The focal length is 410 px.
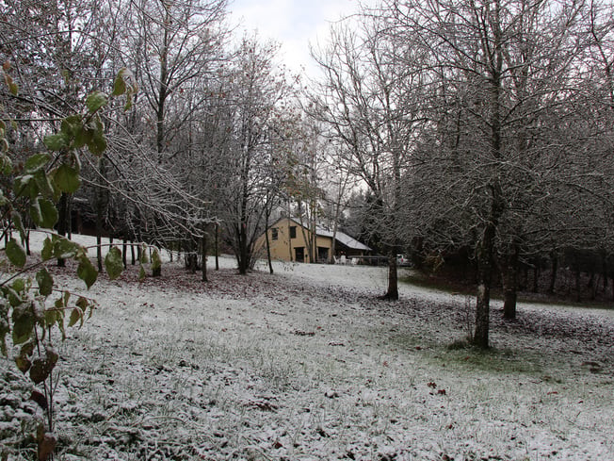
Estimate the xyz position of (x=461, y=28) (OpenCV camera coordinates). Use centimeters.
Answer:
(292, -379, 769)

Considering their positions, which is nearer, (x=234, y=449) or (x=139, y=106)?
(x=234, y=449)

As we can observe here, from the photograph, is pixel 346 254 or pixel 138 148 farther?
pixel 346 254

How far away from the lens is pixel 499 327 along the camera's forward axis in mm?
12651

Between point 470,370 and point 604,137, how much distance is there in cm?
467

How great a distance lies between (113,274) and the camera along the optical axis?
1.64 metres

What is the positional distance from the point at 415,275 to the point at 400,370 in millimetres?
23204

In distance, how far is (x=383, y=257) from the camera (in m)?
37.4

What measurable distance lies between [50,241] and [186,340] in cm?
503

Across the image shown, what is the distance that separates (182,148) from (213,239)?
812 centimetres

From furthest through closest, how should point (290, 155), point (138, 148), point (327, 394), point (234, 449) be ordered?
point (290, 155), point (327, 394), point (138, 148), point (234, 449)

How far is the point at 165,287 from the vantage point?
503 inches

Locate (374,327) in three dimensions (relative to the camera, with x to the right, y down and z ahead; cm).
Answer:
(177, 255, 1071)

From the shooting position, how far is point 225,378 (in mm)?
4887

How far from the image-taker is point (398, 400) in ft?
16.8

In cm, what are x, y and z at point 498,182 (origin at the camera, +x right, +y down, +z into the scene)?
(335, -84, 715)

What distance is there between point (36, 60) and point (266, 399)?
15.9 feet

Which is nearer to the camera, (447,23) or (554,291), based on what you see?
(447,23)

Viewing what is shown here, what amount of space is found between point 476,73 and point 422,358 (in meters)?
5.55

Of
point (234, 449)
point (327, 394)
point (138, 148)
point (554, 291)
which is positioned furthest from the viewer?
point (554, 291)

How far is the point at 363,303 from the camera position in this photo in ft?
49.7

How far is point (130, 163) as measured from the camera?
4947 mm

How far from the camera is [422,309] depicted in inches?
582
